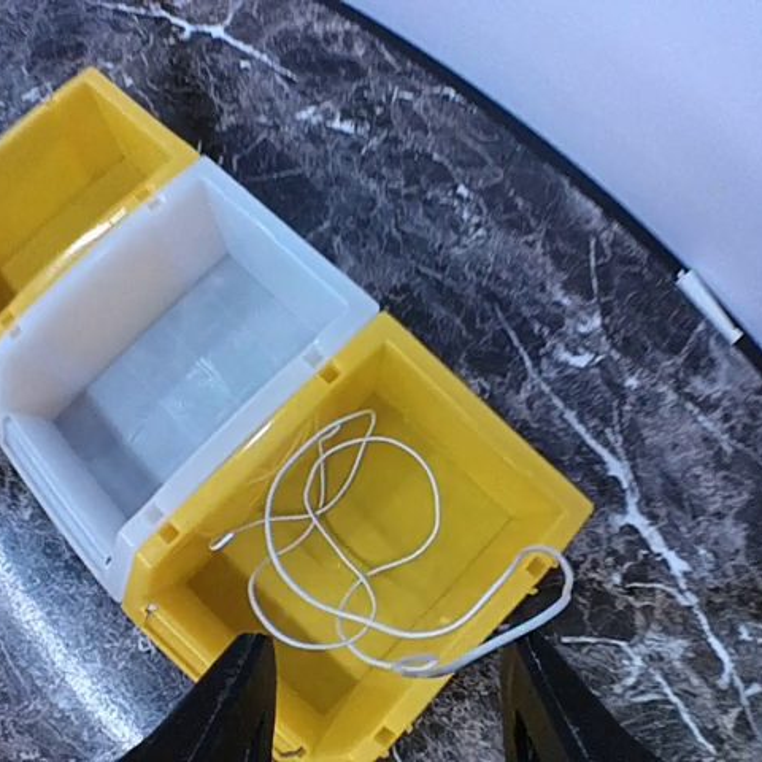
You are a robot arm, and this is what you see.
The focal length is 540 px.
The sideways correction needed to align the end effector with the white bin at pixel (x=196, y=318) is 4.3 in to the left.
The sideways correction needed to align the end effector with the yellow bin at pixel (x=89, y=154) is 7.7 in to the left.
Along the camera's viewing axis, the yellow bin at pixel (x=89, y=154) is 11.7 in out.
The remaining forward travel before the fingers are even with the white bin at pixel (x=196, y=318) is 8.7 in.
